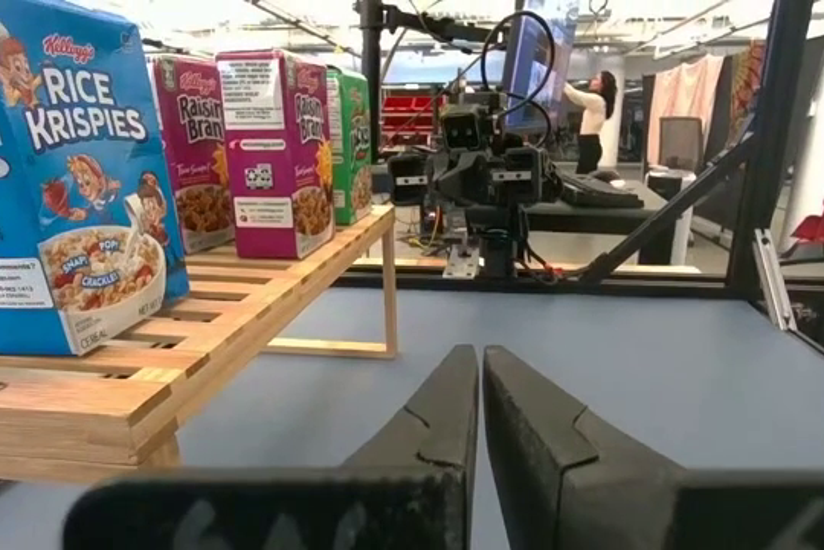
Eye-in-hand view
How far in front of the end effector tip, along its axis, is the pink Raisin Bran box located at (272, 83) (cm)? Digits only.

19.9

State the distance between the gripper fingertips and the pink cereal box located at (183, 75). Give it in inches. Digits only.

11.6

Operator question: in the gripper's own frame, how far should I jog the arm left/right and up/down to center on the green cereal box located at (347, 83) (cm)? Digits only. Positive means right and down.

-8.0, -6.9

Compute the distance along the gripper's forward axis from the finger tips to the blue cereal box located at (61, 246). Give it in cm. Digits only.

6.5

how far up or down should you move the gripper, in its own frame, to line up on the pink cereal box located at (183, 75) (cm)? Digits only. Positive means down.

-7.1

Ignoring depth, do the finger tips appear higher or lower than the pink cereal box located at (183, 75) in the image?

Lower.

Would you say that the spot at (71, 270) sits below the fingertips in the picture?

Nope.

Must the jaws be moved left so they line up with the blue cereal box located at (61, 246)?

Yep.

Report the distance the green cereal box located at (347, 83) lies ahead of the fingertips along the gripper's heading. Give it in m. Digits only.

0.320

